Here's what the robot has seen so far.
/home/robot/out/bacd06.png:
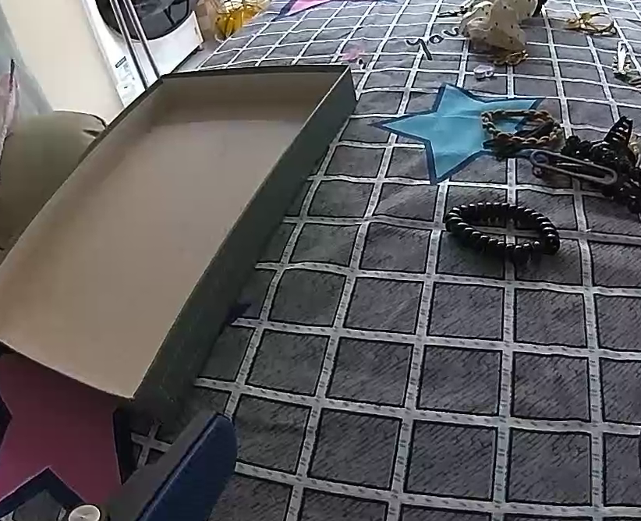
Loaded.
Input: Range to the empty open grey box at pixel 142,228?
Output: 0.338 m.
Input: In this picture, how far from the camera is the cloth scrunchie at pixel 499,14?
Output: About 0.392 m from the camera.
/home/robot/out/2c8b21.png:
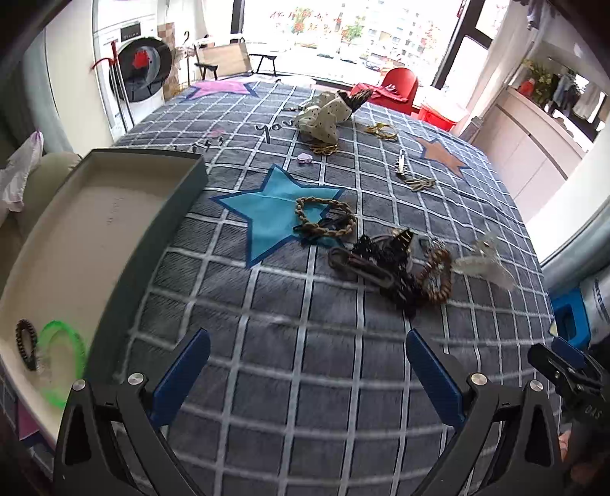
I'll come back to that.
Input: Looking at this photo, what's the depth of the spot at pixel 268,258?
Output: I'd estimate 0.192 m.
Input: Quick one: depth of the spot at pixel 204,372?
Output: The camera is 0.138 m from the spot at pixel 204,372.
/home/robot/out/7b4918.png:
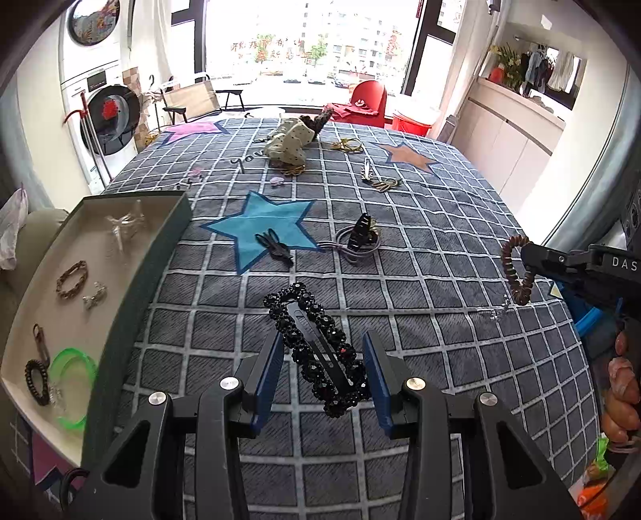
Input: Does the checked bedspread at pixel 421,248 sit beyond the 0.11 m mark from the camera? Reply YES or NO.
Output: YES.
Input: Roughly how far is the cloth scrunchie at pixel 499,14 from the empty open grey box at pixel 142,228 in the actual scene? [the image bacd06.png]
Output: Around 0.364 m, point to point.
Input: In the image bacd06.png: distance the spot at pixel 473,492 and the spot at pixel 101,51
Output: I get 1.400 m.
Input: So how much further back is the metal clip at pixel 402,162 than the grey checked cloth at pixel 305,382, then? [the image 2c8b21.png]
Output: Around 0.152 m deeper.
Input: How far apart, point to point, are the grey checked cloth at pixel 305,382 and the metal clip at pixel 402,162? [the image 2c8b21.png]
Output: Somewhere around 0.305 m.
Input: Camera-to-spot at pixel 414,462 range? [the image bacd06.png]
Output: Somewhere near 0.192 m.
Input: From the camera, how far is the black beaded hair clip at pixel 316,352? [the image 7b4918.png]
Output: Looks like 0.120 m.
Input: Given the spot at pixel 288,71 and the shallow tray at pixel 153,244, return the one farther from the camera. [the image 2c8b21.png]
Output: Farther: the spot at pixel 288,71
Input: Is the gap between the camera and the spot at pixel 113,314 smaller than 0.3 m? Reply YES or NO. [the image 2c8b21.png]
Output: YES.
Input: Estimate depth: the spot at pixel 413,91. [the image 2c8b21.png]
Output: Close to 1.198 m.
